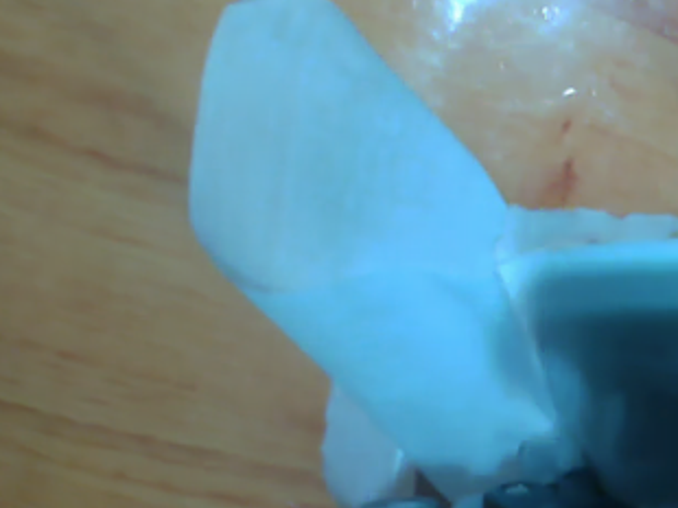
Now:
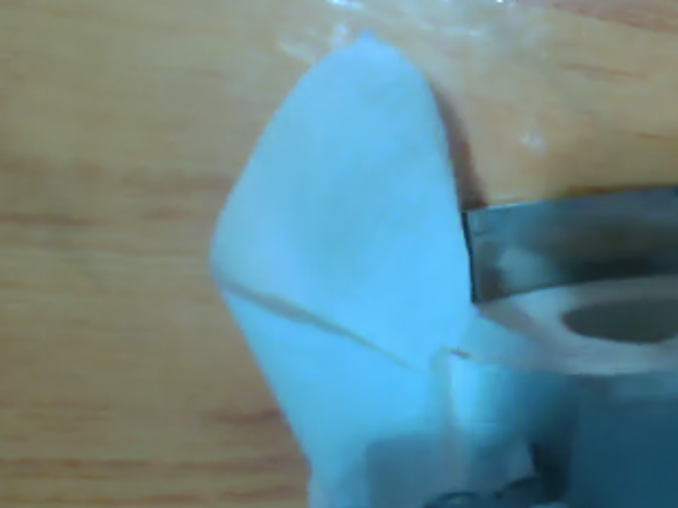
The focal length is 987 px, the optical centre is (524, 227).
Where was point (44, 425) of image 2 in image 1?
[125, 392]
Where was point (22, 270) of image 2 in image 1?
[144, 227]
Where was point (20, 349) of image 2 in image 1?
[122, 307]
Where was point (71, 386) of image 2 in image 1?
[163, 356]
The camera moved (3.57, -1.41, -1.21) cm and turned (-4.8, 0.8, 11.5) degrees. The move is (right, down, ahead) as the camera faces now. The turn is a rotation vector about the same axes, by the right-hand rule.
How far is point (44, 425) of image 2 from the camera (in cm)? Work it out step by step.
Same point in image 1: (125, 392)
Lens distortion: small
With the camera's turn undone = (125, 392) rotated by (4.8, -0.8, -11.5) degrees = (147, 386)
Shift in x = 147 - 44 = 103 px
Pixels from centre = 147 - 524 = -377 px
Depth = (focal length × move right - pixels from centre × move ahead) / shift = (987 × 3.57 - (-377) × (-1.21)) / 103 = (3523.59 - 456.17) / 103 = 3067.42 / 103 = 29.8 cm
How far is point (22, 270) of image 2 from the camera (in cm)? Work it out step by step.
Same point in image 1: (144, 227)
Lens distortion: small
With the camera's turn undone = (144, 227) rotated by (4.8, -0.8, -11.5) degrees = (127, 222)
Shift in x = 127 - 22 = 105 px
Pixels from centre = 127 - 524 = -397 px
Depth = (focal length × move right - pixels from centre × move ahead) / shift = (987 × 3.57 - (-397) × (-1.21)) / 105 = (3523.59 - 480.37) / 105 = 3043.22 / 105 = 29.0 cm
